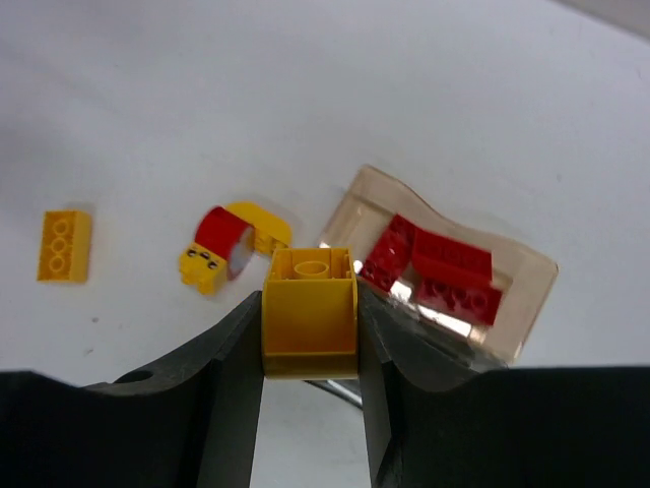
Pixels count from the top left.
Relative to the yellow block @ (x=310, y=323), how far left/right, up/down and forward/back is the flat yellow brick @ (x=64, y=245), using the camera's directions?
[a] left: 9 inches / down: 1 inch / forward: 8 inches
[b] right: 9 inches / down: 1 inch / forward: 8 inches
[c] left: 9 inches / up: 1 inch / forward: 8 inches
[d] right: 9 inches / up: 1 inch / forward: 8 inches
c
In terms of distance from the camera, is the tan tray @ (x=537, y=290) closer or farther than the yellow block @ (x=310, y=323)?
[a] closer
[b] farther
b
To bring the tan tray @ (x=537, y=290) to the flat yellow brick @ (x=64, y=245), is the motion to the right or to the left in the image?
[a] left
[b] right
a
